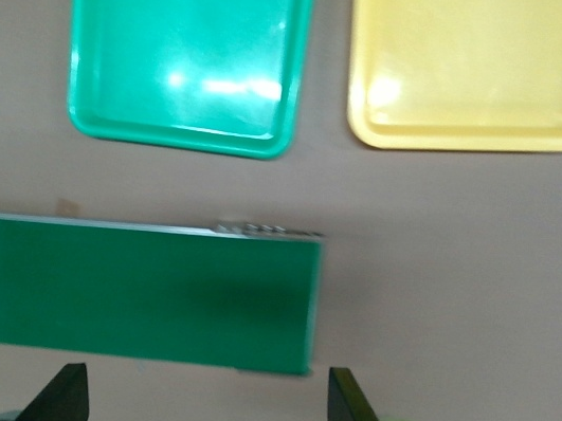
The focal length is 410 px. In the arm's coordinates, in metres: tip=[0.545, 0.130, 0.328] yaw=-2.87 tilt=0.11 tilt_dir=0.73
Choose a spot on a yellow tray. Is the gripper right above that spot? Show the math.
Yellow tray: at (463, 57)
Where the gripper would land: (251, 244)
Error right in the picture ≈ 0.221 m
Error up in the picture ≈ 0.191 m
Picture right, in the arm's axes = (cos(yaw), sin(yaw)) = (cos(-2.87), sin(-2.87)) = (-0.963, -0.268)
Picture up, in the arm's axes = (-sin(yaw), cos(yaw)) = (0.268, -0.963)
Move = error right × picture right + error up × picture up = 0.221 × (-0.963, -0.268) + 0.191 × (0.268, -0.963) = (-0.162, -0.243) m
Target = tip + move = (0.545, 0.130) + (-0.162, -0.243) = (0.383, -0.113) m
Length of the move = √((-0.162)² + (-0.243)²) = 0.292 m
Lined up (within 0.02 m)? 0.292 ≥ 0.02, so no
